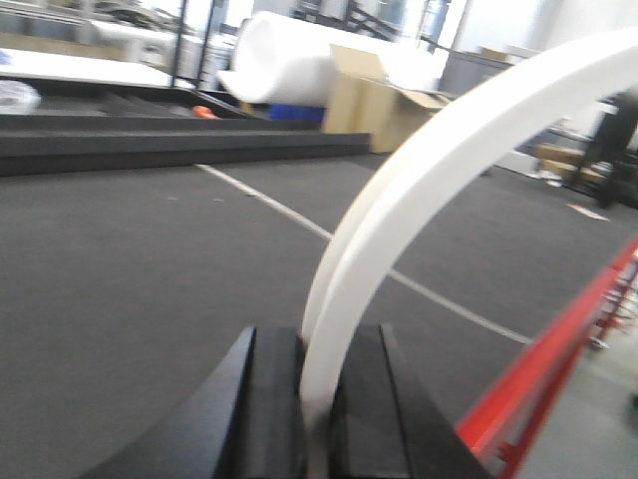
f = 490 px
Query: Camera distance of pixel x=273, y=393? Answer in centimeters. Reply in plain English.
Result: I'd say 9.4 centimeters.
Query: Camera distance of the slim white PVC pipe located at x=449, y=150? Answer in centimeters. Reply in plain English.
Result: I'd say 8.7 centimeters.
Query: Camera distance of the large white roll located at x=289, y=65? Answer in centimeters. Reply in plain English.
Result: I'd say 199.0 centimeters.
Query: Camera distance of pixel x=573, y=76? Answer in centimeters. Reply in plain English.
Result: I'd say 8.5 centimeters.
Query: Camera distance of pixel x=133, y=382? Answer in centimeters. Reply in plain English.
Result: I'd say 52.8 centimeters.
Query: Camera distance of pixel x=415, y=185? Answer in centimeters. Reply in plain English.
Result: I'd say 8.9 centimeters.
Query: is pixel x=465, y=307 more distant from the lens than pixel x=371, y=246
Write 1 for yes and 0 for no.
Result: 1
